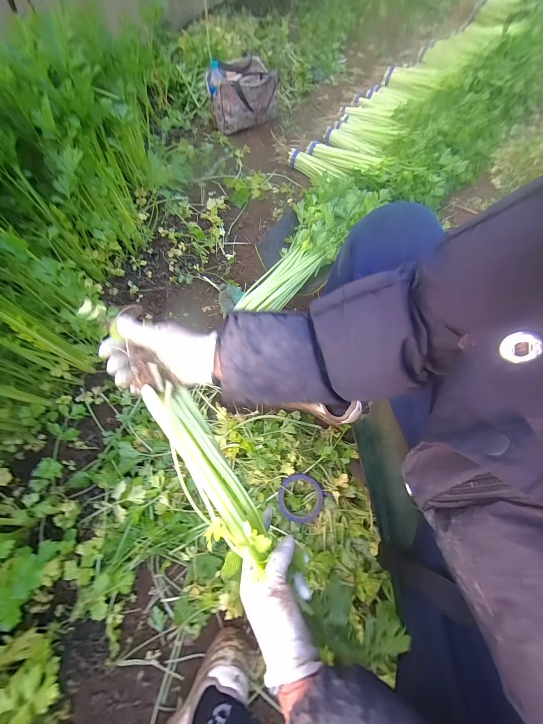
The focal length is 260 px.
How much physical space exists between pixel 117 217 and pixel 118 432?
2.207 ft

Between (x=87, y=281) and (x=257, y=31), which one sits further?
(x=257, y=31)

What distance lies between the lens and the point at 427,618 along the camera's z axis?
290 millimetres

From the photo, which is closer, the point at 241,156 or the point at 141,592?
the point at 141,592

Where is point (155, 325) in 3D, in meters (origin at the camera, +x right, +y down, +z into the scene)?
(-0.148, -0.047, 0.338)

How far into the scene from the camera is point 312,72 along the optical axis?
1.249 m

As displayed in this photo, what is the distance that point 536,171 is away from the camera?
109.6cm

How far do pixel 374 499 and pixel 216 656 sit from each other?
0.396 m

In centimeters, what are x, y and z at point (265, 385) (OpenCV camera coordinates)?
(-0.7, 2.7, 30.2)

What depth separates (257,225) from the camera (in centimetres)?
102.6

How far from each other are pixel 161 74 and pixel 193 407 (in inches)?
61.49

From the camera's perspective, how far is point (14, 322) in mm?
536

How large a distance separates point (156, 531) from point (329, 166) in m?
1.345

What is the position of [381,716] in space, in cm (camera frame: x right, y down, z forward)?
(8.5, 27.3, 20.4)

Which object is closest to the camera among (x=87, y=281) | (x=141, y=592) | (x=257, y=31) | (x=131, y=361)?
(x=131, y=361)

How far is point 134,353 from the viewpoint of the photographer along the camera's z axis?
0.327 m

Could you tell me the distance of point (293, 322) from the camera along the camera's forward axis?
302 millimetres

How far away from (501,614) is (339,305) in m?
0.250

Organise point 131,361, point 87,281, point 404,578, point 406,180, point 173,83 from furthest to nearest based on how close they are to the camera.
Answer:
point 173,83
point 406,180
point 87,281
point 404,578
point 131,361

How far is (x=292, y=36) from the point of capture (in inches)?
45.40

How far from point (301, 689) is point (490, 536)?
22.5cm

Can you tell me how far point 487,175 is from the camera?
3.658ft
